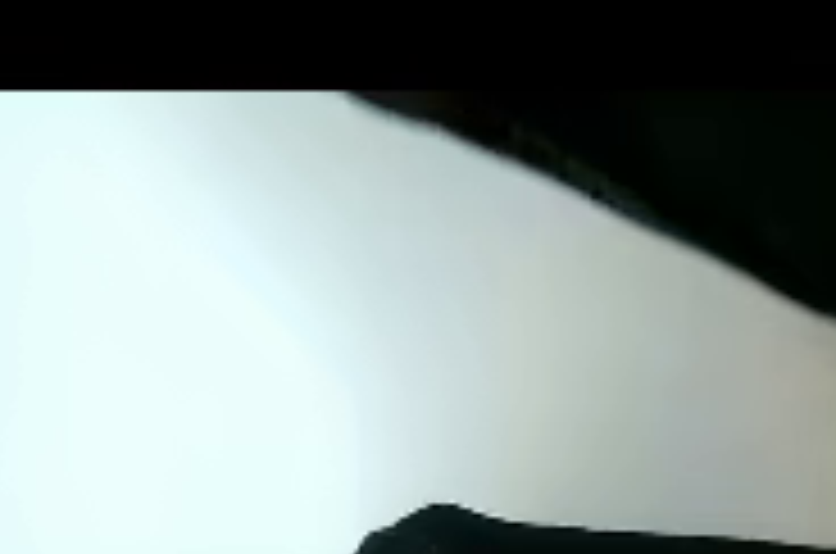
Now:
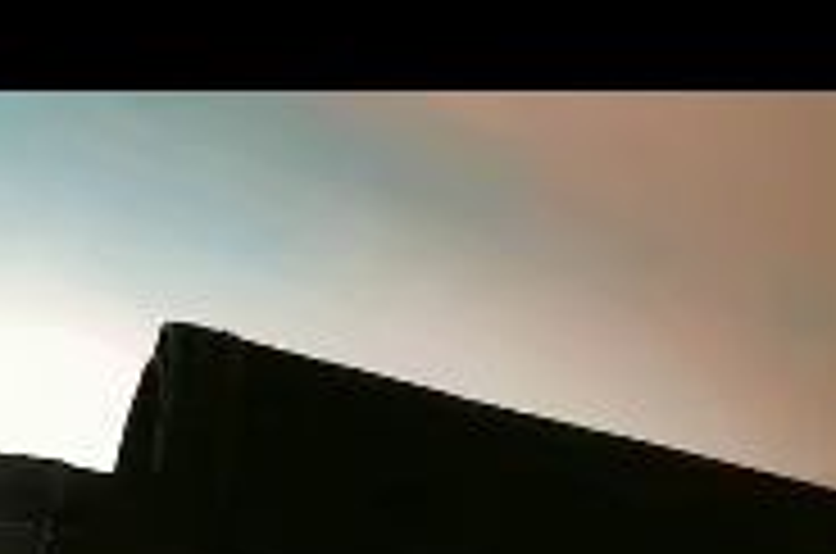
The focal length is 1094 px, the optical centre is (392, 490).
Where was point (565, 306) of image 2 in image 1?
out of view
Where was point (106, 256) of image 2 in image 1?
out of view
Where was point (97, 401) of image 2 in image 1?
out of view
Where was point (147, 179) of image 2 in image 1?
out of view
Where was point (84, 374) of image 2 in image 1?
out of view
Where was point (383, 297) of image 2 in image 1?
out of view
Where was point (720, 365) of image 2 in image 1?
out of view
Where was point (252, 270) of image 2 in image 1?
out of view
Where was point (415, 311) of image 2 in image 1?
out of view
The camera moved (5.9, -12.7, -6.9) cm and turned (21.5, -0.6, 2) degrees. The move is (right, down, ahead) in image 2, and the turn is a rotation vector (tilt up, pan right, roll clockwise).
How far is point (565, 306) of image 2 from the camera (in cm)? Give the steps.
Match in image 1: out of view, so can't triangulate
Depth: about 36.1 cm
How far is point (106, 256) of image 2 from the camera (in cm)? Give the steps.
Match in image 1: out of view, so can't triangulate
Depth: about 30.5 cm
